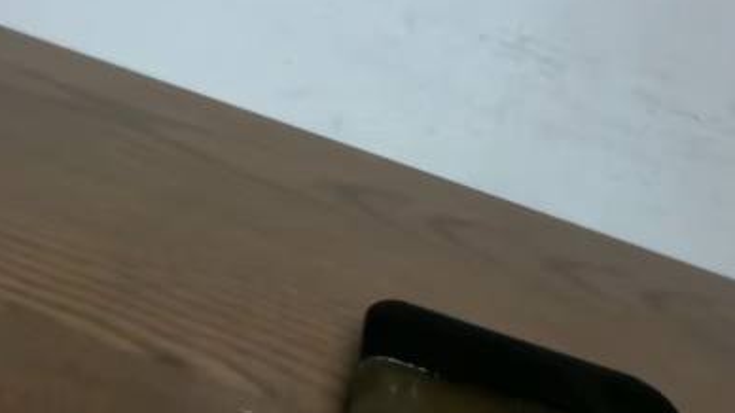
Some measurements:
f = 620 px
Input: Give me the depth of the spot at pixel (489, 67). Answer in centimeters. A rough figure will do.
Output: Around 56 cm
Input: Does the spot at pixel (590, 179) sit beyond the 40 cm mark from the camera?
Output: Yes
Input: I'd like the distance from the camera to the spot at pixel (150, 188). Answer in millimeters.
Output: Around 440 mm
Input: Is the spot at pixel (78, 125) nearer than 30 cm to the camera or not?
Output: No
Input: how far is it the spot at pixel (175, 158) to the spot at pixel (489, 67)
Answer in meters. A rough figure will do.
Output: Around 0.28 m
